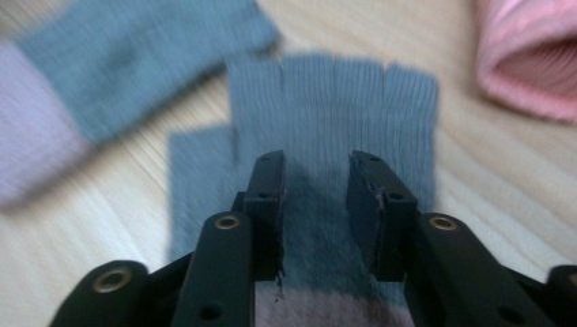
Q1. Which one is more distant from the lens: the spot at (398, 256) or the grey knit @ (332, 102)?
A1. Looks like the grey knit @ (332, 102).

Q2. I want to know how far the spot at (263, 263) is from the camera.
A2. It's 7.4 centimeters away.

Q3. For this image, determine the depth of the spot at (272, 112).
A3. Close to 11.3 centimeters.

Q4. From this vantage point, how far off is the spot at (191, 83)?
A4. Looks like 14.8 centimeters.

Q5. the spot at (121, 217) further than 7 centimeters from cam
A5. Yes

